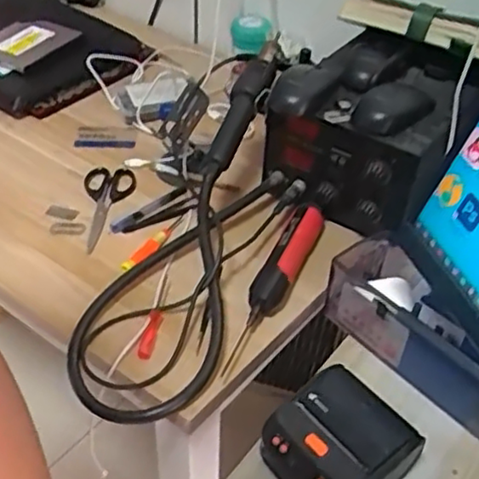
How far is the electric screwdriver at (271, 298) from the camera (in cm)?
71.3
